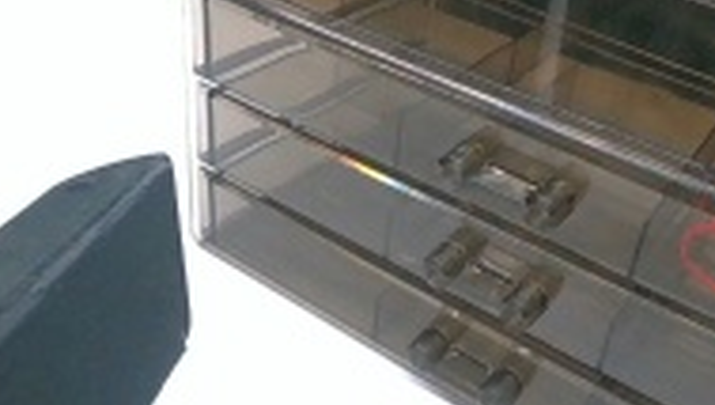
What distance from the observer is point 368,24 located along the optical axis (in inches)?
12.27

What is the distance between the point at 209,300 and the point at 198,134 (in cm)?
5.6

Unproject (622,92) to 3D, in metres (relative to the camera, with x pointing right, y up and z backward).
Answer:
(0.102, 0.042, -0.303)

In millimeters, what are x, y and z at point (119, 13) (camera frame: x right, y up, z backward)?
(-127, 103, -461)

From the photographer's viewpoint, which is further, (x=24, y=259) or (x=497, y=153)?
(x=497, y=153)

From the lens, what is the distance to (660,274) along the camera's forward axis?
0.194 metres

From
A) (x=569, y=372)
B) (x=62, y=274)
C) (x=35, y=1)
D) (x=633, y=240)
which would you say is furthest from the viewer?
(x=35, y=1)

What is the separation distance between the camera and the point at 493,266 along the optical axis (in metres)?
0.226

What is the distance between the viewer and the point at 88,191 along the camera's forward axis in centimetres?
8.7

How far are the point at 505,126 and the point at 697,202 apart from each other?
0.167 ft

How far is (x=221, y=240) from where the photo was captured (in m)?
0.301

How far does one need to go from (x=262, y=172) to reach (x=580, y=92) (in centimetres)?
12.9

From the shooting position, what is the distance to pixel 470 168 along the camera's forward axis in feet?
0.689

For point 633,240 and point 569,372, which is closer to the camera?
point 633,240

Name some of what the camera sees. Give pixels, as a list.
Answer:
- smoky clear drawer box [573, 228]

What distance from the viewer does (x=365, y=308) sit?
26.8cm

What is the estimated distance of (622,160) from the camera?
186mm

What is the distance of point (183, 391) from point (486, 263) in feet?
0.327
